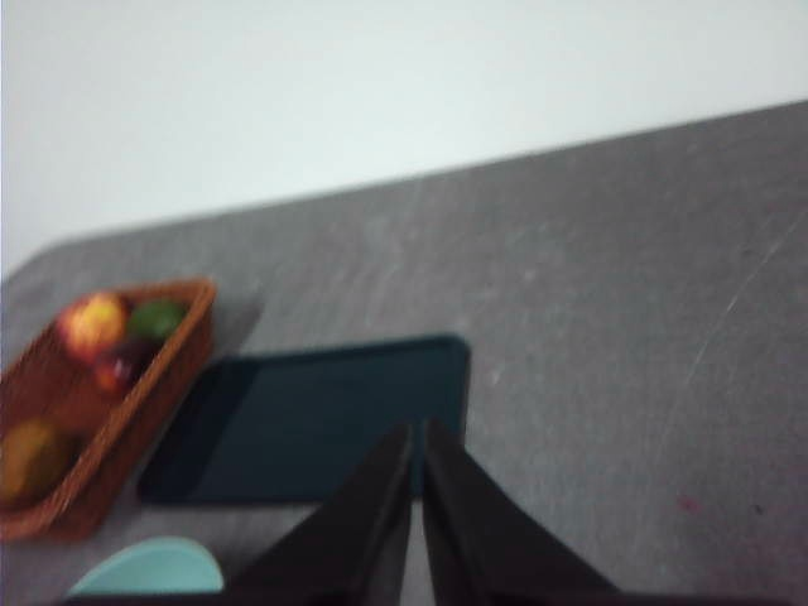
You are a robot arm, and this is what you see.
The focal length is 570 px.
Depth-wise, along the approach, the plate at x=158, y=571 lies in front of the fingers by 17.0 cm.
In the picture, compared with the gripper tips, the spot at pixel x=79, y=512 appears lower.
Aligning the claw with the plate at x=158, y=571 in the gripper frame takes 16.2 cm to the left and 21.7 cm down.
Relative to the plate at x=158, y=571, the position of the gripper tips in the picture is higher.
